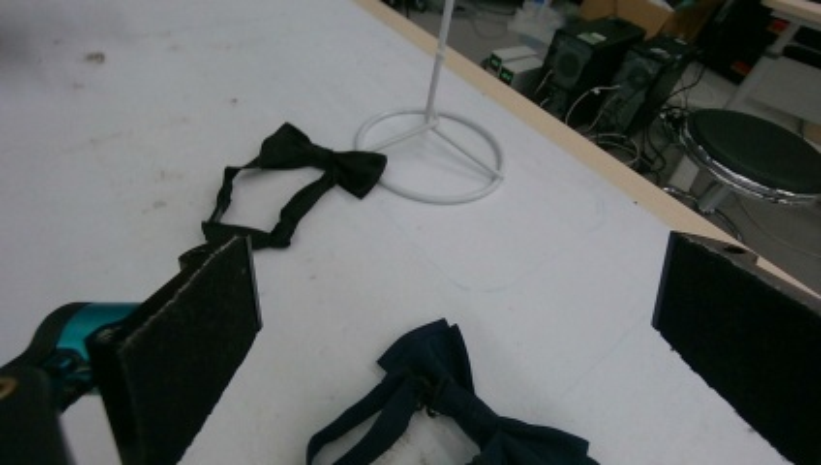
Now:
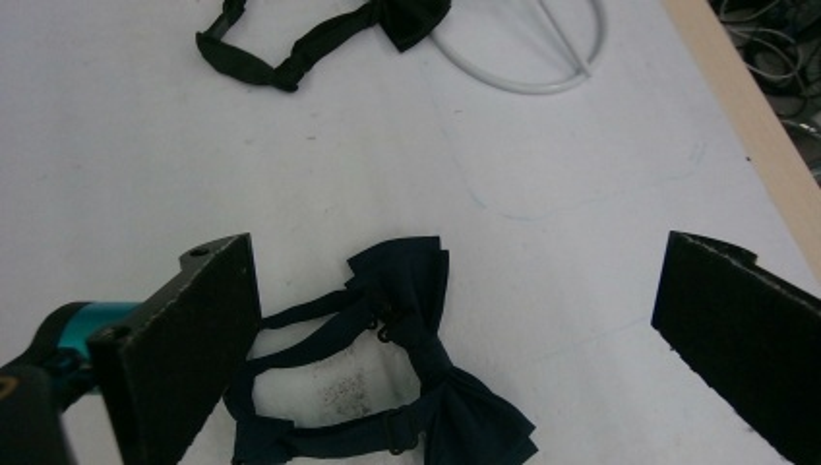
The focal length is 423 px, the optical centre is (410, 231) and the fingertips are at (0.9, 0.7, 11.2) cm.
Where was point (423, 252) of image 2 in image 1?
[436, 333]
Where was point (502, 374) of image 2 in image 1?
[541, 416]
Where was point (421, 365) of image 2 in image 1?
[473, 425]
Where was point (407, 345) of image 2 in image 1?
[454, 413]
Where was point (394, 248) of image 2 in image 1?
[412, 338]
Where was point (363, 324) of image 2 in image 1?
[410, 407]
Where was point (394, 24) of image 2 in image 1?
[349, 181]
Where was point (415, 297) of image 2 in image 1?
[445, 370]
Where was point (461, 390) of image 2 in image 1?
[516, 432]
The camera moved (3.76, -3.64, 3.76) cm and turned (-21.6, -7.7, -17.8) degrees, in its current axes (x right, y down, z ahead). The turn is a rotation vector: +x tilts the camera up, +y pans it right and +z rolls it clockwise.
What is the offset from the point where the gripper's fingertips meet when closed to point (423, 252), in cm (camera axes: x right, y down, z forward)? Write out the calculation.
In image 1: (436, 333)
Lens distortion: small
Corrected for the turn = (436, 333) rotated by (21.6, 7.7, 17.8) degrees = (485, 186)
Shift in y = 186 - 252 = -66 px
Pixels from centre = 186 - 231 = -45 px
Depth = (focal length * move down - pixels from centre * move ahead) / shift = (423 * (-3.64) - (-45) * 3.76) / (-66) = (-1539.72 - (-169.2)) / (-66) = -1370.52 / (-66) = 20.8 cm
Right of the camera = (x - centre x) * depth / focal length = (423 - 410) * 20.8 / 423 = 0.6 cm
Down from the camera = (y - centre y) * depth / focal length = (252 - 231) * 20.8 / 423 = 1.0 cm
Offset = (right, down, depth) - fingertips = (0.6, 1.0, 20.8) - (0.9, 0.7, 11.2) = (-0.3, 0.3, 9.6) cm
Between the fingers? no
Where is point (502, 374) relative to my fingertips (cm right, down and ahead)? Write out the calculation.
In image 1: (541, 416)
Lens distortion: small
Corrected for the turn = (541, 416) rotated by (21.6, 7.7, 17.8) degrees = (552, 289)
Shift in y = 289 - 374 = -85 px
Pixels from centre = 289 - 231 = 58 px
Depth = (focal length * move down - pixels from centre * move ahead) / shift = (423 * (-3.64) - 58 * 3.76) / (-85) = (-1539.72 - 218.08) / (-85) = -1757.8 / (-85) = 20.7 cm
Right of the camera = (x - centre x) * depth / focal length = (502 - 410) * 20.7 / 423 = 4.5 cm
Down from the camera = (y - centre y) * depth / focal length = (374 - 231) * 20.7 / 423 = 7.0 cm
Offset = (right, down, depth) - fingertips = (4.5, 7.0, 20.7) - (0.9, 0.7, 11.2) = (3.6, 6.3, 9.5) cm
Between the fingers? no
